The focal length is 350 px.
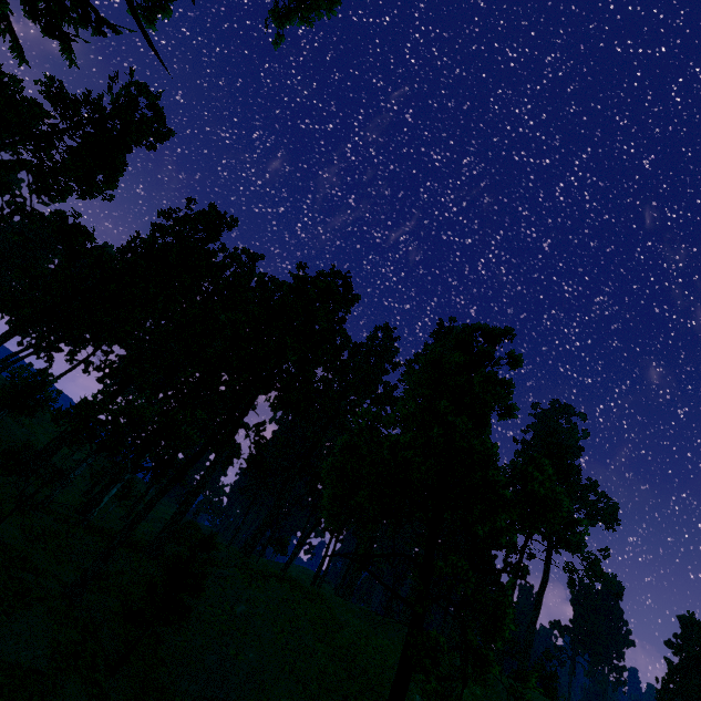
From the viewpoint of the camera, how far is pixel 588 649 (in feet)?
261

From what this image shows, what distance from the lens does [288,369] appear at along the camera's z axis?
21.0 meters

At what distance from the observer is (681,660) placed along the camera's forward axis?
60060 mm

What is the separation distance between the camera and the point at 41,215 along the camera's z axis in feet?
102

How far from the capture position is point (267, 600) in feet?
84.5

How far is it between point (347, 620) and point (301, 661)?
8.98 meters

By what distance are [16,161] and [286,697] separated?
4448 centimetres

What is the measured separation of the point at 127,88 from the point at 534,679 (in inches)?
2017

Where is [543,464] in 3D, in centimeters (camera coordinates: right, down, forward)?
(625, 372, 1150)

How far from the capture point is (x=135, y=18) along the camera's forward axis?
16564 millimetres

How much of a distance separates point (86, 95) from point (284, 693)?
4743 centimetres

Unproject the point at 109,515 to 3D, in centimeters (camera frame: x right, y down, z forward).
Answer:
(-3190, 2192, 4667)

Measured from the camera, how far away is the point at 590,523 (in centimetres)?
6806

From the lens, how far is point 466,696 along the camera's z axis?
28857 millimetres

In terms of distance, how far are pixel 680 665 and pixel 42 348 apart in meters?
117

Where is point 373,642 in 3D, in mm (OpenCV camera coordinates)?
(1997, 24863, 29981)

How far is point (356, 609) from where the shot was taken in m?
33.3

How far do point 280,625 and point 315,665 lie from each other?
10.8 ft
